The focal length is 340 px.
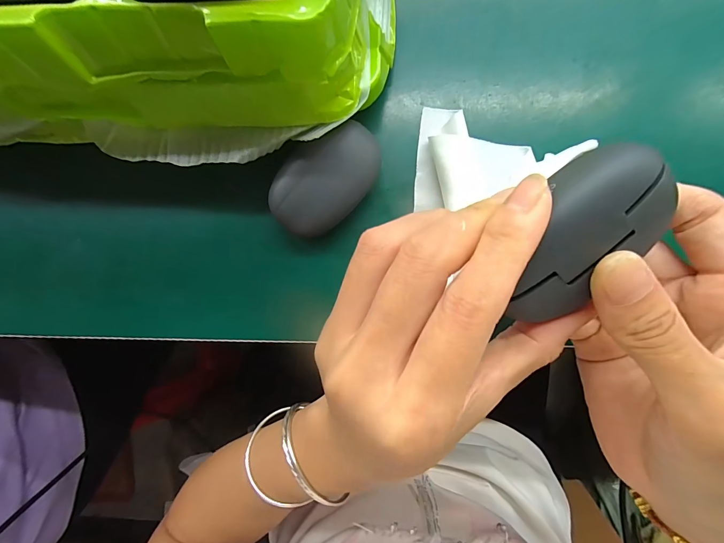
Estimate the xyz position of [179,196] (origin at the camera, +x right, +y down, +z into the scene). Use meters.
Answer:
(-0.139, -0.057, 0.256)

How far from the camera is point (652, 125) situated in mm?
187

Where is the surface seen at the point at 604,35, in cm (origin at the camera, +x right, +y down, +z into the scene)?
(13.4, -13.1, 18.6)

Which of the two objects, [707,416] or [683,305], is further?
[683,305]

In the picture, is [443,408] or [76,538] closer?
[443,408]

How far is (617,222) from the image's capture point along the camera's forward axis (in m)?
0.11

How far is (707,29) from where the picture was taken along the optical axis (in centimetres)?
18.2

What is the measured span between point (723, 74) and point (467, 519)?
334 millimetres

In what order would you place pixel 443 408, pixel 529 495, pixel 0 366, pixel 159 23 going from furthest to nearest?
pixel 0 366
pixel 529 495
pixel 159 23
pixel 443 408

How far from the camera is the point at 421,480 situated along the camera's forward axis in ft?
0.94

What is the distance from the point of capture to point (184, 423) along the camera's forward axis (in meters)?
0.78

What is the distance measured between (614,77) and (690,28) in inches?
1.80

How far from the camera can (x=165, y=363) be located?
55.1 centimetres

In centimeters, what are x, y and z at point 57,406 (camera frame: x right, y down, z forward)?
(-36.8, 16.3, 40.6)

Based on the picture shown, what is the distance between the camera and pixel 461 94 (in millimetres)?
195

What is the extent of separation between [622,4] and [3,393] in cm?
65.8

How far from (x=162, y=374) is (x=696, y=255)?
646 mm

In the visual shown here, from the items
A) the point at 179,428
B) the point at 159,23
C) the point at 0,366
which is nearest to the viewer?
the point at 159,23

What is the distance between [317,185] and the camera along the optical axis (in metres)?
0.18

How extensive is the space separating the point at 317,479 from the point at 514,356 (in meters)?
0.12

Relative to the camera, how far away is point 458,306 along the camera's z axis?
100 millimetres

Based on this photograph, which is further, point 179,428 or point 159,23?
point 179,428
